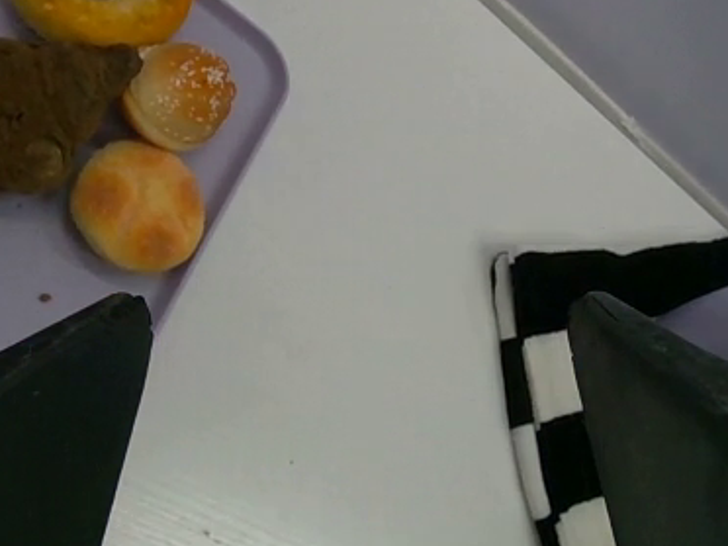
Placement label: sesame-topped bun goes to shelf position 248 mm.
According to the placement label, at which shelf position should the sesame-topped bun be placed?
The sesame-topped bun should be placed at shelf position 248 mm.
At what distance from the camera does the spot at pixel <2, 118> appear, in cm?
Estimated at 32.6 cm.
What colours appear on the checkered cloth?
Black and white
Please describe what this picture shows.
A view between two dark gripper fingers shows a white surface with several bread-like items and a brown object on a pale purple tray at the upper left, and a folded checkered cloth at the right.
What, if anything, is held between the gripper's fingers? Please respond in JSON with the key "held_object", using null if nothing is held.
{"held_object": null}
